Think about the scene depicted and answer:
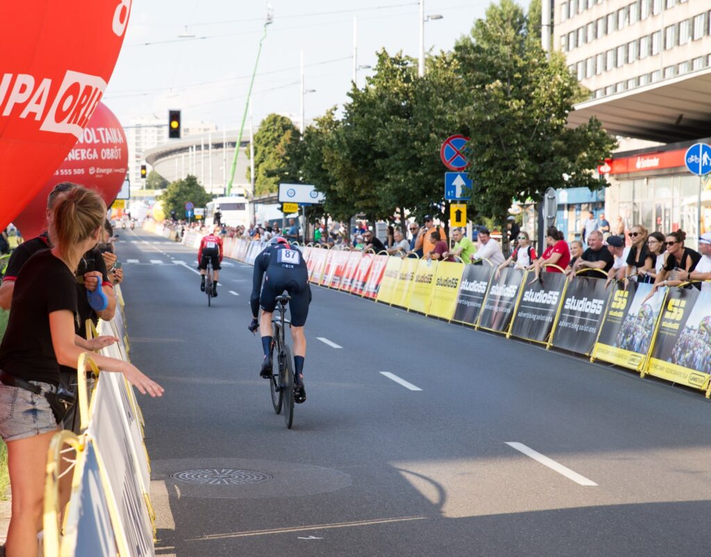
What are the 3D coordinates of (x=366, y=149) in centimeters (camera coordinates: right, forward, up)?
(39, 4031, 467)

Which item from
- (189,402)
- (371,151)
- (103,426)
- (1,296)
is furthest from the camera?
(371,151)

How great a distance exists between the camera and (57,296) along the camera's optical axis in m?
4.90

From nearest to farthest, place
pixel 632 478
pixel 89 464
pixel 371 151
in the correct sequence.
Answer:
1. pixel 89 464
2. pixel 632 478
3. pixel 371 151

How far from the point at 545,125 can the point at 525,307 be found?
27.3 ft

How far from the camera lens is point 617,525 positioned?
6809mm

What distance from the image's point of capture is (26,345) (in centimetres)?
497

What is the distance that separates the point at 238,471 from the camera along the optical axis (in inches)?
323

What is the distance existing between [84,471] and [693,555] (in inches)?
160

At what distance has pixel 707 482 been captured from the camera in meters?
8.14

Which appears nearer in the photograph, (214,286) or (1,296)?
(1,296)

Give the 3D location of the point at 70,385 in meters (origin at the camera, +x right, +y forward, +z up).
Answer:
(-1.49, 5.81, -0.56)

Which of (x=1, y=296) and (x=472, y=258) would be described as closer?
(x=1, y=296)

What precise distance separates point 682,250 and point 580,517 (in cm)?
865

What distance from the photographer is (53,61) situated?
4785 mm

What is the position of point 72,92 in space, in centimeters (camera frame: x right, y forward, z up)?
(-129, 509, 85)

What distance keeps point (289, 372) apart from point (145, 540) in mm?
5319

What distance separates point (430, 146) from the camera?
31.0 meters

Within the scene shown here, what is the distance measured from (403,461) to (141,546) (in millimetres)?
4386

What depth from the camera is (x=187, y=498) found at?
737 cm

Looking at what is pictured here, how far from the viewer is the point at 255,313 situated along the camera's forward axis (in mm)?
10930

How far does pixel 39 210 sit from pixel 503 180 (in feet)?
44.1

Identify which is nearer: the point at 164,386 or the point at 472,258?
the point at 164,386
